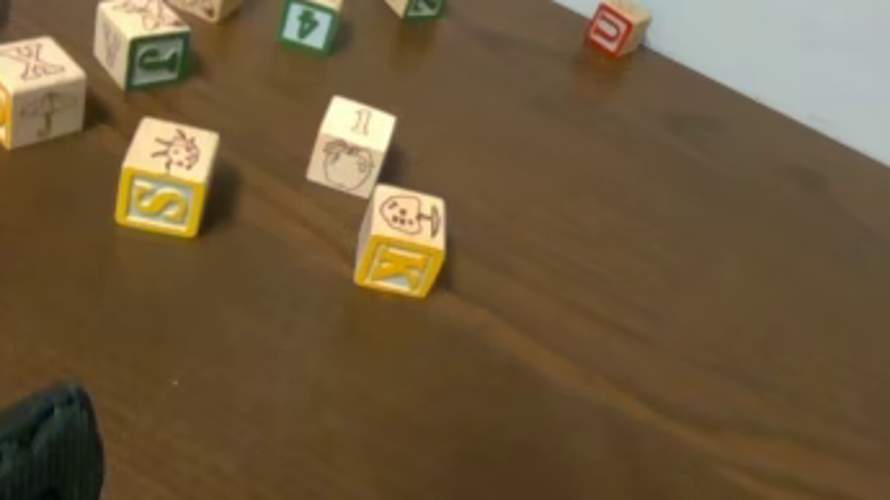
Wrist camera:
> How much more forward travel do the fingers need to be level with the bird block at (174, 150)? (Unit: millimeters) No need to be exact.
212
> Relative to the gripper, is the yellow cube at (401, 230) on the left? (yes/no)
Yes
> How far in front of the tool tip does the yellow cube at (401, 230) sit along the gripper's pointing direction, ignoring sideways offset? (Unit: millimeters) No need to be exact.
211
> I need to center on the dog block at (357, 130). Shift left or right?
left
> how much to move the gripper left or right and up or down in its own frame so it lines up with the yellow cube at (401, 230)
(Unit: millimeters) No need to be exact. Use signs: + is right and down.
-40, 92
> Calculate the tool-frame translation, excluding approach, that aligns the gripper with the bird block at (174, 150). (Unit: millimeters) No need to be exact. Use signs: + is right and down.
-123, 59
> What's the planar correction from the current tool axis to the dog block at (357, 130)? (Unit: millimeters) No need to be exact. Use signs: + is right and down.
-64, 72
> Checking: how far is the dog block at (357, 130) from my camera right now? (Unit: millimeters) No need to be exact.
365
